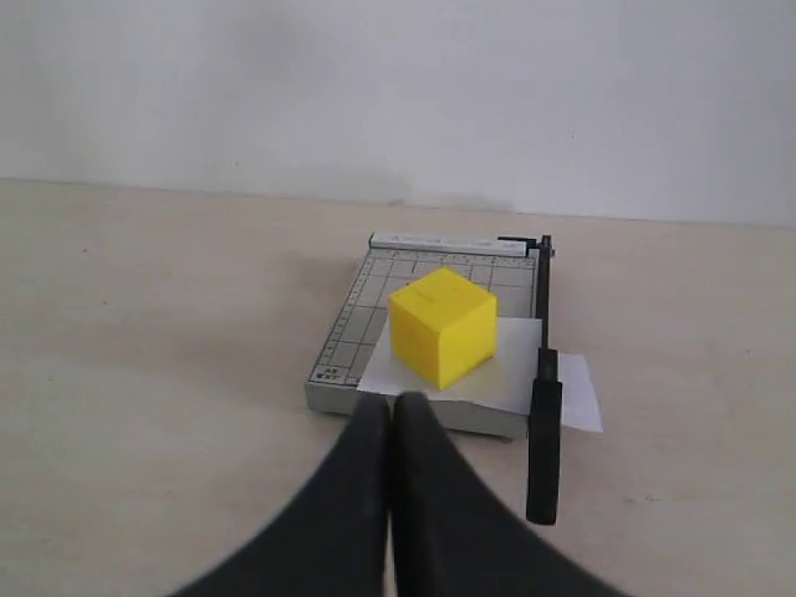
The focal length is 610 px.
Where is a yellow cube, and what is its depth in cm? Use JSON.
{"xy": [443, 316], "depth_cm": 45.7}
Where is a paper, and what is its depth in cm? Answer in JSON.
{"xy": [501, 384], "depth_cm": 47.7}
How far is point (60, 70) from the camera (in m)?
0.824
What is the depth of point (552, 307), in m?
0.611
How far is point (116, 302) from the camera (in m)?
0.666
